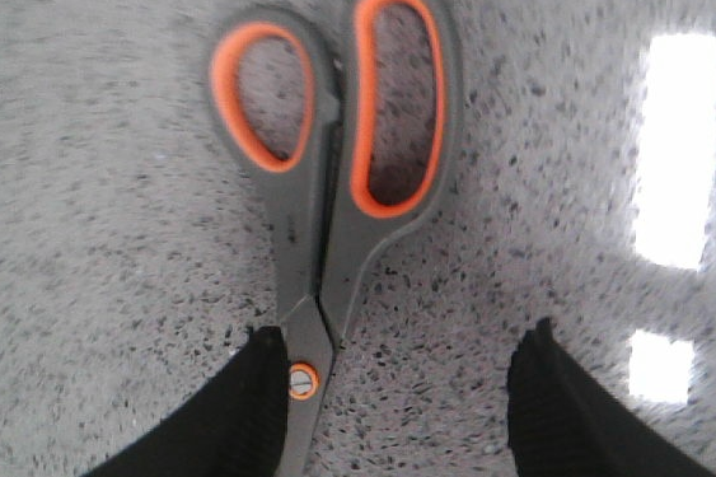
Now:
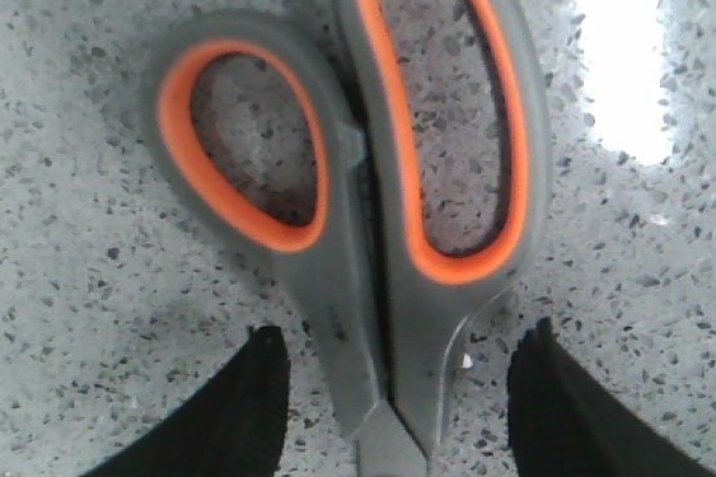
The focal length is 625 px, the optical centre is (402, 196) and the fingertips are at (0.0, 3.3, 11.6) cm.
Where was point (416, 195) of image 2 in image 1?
[365, 152]
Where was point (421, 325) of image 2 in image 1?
[347, 243]
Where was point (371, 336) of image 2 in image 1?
[314, 246]
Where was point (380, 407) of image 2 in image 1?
[308, 301]
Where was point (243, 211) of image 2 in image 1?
[250, 142]
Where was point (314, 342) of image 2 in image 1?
[275, 247]
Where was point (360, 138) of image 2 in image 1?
[337, 105]
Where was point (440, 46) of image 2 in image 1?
[407, 61]
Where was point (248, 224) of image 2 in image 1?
[251, 150]
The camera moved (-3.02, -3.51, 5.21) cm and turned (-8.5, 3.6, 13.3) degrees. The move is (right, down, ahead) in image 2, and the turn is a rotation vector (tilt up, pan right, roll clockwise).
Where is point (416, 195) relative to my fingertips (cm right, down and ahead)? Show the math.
Same point in image 1: (365, 152)
Lens distortion: small
With the camera's turn undone = (365, 152) rotated by (8.5, -3.6, -13.3) degrees = (304, 72)
Disparity in y = 72 - 195 = -123 px
Pixels from centre = 72 - 196 = -124 px
Depth = (focal length * move down - pixels from centre * move ahead) / disparity = (625 * (-3.51) - (-124) * 5.21) / (-123) = (-2193.75 - (-646.04)) / (-123) = -1547.71 / (-123) = 12.6 cm
Right of the camera = (x - centre x) * depth / focal length = (416 - 402) * 12.6 / 625 = 0.3 cm
Down from the camera = (y - centre y) * depth / focal length = (195 - 196) * 12.6 / 625 = 0.0 cm
Offset = (right, down, depth) - fingertips = (0.3, 0.0, 12.6) - (0.0, 3.3, 11.6) = (0.3, -3.3, 1.0) cm
Between the fingers? no
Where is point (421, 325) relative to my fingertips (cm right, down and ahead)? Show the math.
Same point in image 1: (347, 243)
Lens distortion: small
With the camera's turn undone = (347, 243) rotated by (8.5, -3.6, -13.3) degrees = (309, 167)
Disparity in y = 167 - 325 = -158 px
Pixels from centre = 167 - 196 = -29 px
Depth = (focal length * move down - pixels from centre * move ahead) / disparity = (625 * (-3.51) - (-29) * 5.21) / (-158) = (-2193.75 - (-151.09)) / (-158) = -2042.66 / (-158) = 12.9 cm
Right of the camera = (x - centre x) * depth / focal length = (421 - 402) * 12.9 / 625 = 0.4 cm
Down from the camera = (y - centre y) * depth / focal length = (325 - 196) * 12.9 / 625 = 2.7 cm
Offset = (right, down, depth) - fingertips = (0.4, 2.7, 12.9) - (0.0, 3.3, 11.6) = (0.4, -0.6, 1.3) cm
Between the fingers? maybe
